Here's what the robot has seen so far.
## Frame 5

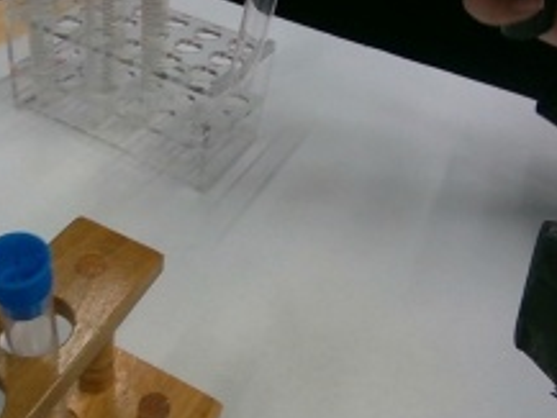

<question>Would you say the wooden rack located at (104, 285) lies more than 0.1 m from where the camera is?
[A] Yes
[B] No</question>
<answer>A</answer>
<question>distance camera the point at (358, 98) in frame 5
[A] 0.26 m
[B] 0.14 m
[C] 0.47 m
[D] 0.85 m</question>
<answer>C</answer>
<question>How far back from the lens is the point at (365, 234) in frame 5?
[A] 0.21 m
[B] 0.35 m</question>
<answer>B</answer>
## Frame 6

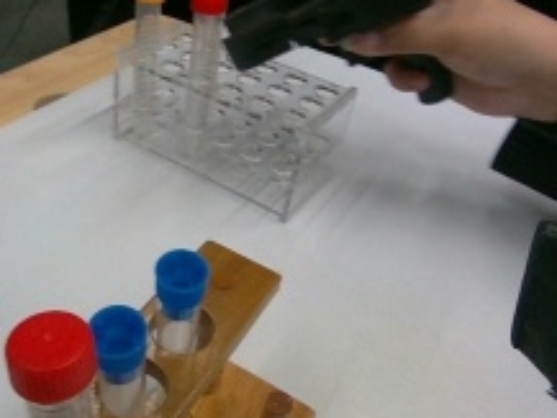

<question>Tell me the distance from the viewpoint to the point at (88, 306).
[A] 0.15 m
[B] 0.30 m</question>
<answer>B</answer>
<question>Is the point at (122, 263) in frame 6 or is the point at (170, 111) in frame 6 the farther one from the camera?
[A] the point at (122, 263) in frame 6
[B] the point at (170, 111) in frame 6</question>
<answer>B</answer>
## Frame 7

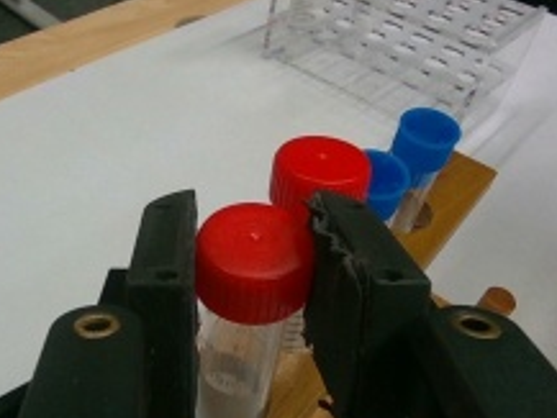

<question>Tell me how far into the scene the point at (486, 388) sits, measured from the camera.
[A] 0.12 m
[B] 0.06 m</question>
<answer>B</answer>
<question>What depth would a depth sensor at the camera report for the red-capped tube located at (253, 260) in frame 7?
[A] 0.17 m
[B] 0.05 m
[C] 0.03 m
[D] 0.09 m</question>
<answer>D</answer>
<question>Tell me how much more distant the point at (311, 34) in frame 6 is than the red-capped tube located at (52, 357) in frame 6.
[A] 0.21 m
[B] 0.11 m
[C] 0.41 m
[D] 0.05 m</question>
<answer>A</answer>
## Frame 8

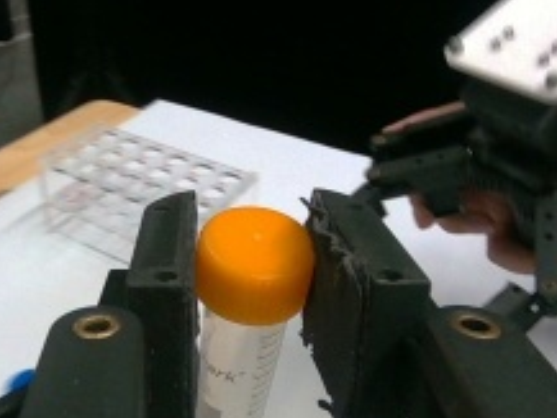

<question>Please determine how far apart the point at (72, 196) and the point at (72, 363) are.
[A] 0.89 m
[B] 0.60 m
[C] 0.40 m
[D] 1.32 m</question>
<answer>C</answer>
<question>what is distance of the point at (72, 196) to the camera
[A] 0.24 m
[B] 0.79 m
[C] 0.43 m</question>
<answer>C</answer>
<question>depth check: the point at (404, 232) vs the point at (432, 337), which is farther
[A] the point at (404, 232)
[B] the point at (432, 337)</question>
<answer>A</answer>
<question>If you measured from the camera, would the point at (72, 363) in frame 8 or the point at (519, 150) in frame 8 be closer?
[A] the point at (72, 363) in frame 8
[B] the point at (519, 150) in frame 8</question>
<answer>A</answer>
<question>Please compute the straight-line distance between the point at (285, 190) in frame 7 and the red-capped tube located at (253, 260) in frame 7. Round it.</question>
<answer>0.02 m</answer>
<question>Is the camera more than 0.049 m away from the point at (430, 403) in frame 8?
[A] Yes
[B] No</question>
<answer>A</answer>
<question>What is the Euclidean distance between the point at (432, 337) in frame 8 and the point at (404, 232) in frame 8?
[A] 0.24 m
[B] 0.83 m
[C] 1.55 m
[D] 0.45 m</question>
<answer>D</answer>
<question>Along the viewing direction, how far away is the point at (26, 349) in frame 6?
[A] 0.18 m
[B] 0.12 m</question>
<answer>B</answer>
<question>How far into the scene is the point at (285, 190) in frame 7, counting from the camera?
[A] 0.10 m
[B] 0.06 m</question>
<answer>A</answer>
